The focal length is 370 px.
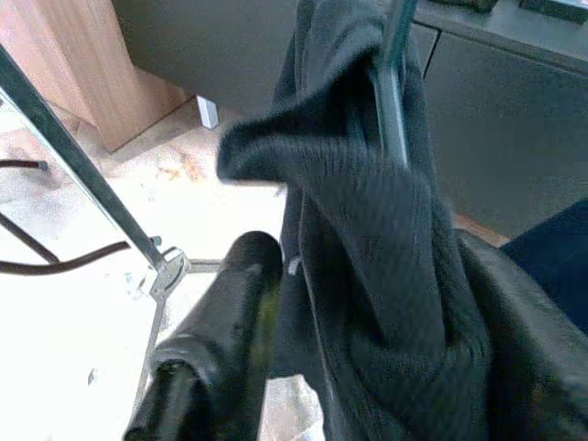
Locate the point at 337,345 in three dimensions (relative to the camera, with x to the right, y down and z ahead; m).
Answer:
(0.008, 0.023, 0.066)

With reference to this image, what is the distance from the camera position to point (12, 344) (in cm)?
77.0

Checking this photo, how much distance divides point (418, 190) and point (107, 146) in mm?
1176

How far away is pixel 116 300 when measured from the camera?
0.833 m

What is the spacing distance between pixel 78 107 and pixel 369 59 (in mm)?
1106

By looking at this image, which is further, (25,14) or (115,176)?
(115,176)

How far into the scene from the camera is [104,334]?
0.787 m

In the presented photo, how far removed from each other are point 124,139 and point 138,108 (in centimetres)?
10.1

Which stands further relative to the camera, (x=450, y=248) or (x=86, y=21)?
(x=86, y=21)

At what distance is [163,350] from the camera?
57 mm

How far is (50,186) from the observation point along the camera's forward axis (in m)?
1.024

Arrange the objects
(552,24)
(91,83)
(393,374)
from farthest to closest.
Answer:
(91,83), (552,24), (393,374)

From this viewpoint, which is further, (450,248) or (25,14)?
(25,14)

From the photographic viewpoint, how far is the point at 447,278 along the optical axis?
6.2cm

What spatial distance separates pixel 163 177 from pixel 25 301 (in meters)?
0.445

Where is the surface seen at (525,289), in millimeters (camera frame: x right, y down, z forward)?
(40, 13, 64)

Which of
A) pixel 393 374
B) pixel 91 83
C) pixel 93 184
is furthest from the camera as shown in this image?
pixel 91 83

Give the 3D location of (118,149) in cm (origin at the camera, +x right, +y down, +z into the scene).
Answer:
(-52.9, -20.1, 111.0)

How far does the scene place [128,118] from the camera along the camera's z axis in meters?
1.081

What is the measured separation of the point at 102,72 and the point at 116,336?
0.645 metres

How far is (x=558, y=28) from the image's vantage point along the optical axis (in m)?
0.494

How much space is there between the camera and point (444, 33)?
0.520 meters

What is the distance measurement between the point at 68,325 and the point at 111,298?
0.099 meters
